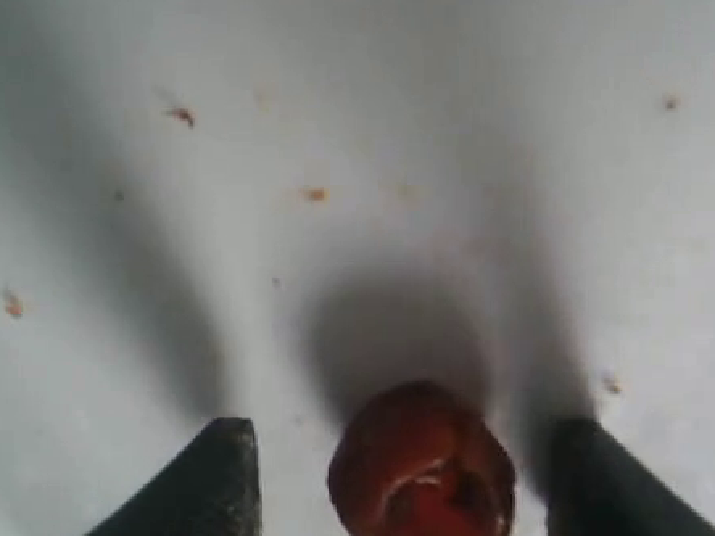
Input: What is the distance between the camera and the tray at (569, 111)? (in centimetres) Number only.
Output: 9.6
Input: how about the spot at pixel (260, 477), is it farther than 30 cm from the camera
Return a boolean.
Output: False
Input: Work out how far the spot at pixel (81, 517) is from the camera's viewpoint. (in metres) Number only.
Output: 0.136
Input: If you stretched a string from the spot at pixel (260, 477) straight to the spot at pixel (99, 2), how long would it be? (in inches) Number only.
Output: 2.8
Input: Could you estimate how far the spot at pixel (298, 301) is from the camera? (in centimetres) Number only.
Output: 11.3
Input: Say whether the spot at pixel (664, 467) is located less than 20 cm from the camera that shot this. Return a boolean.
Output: True
